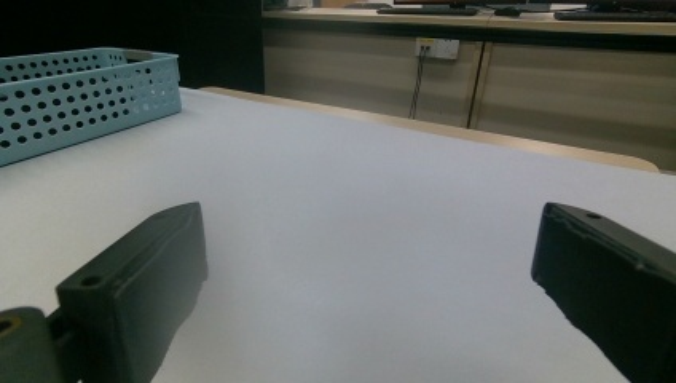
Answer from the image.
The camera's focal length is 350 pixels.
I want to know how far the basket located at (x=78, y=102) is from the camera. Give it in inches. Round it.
I'd estimate 16 in.
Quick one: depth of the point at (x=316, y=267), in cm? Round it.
I'd say 24 cm.
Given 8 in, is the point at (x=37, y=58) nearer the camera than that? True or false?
False.
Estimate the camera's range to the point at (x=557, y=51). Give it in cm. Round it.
The depth is 129 cm.
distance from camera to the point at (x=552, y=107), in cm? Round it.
Looks like 137 cm.
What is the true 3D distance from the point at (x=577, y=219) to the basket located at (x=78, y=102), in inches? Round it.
I get 20 in.
